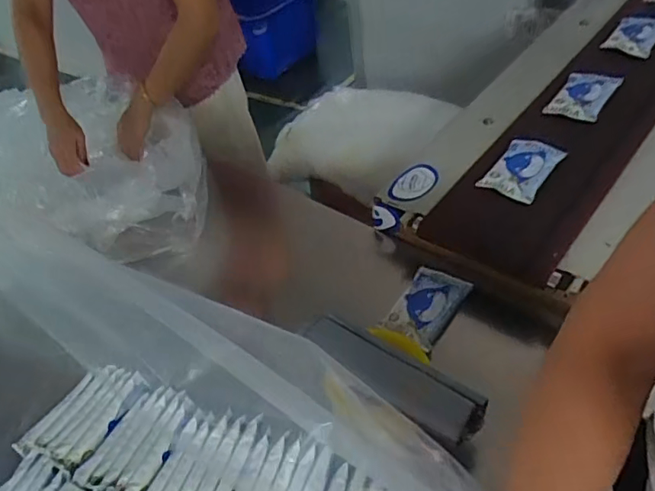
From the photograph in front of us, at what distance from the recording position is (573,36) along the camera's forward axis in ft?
3.805

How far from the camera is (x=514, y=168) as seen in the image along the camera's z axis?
859 mm

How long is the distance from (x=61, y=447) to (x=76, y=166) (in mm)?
600

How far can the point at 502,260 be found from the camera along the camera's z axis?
0.768 metres

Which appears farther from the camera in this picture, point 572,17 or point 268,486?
point 572,17

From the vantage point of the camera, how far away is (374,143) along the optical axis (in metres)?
1.405

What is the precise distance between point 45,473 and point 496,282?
66.0cm

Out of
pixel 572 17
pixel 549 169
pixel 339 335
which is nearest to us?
pixel 339 335

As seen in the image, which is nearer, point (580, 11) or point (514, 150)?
point (514, 150)

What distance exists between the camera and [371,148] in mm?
1394

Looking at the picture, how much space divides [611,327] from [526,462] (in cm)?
10.5

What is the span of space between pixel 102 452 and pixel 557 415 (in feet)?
1.727

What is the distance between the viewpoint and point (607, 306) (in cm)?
33.5

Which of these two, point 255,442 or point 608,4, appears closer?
point 255,442

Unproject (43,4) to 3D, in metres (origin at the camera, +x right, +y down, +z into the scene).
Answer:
(-0.601, -0.509, 1.062)

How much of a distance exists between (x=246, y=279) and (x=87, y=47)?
71.9 centimetres

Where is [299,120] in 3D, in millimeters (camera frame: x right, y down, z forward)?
(-83, -363, 1498)

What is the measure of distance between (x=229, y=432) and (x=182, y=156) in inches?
23.24

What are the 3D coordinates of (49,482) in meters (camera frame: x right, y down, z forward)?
(-0.334, 0.285, 0.598)

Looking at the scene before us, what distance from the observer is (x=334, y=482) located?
1.835 ft

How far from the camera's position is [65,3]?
1030mm

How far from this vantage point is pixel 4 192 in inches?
39.24

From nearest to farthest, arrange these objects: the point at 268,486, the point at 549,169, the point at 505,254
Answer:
the point at 268,486 → the point at 505,254 → the point at 549,169
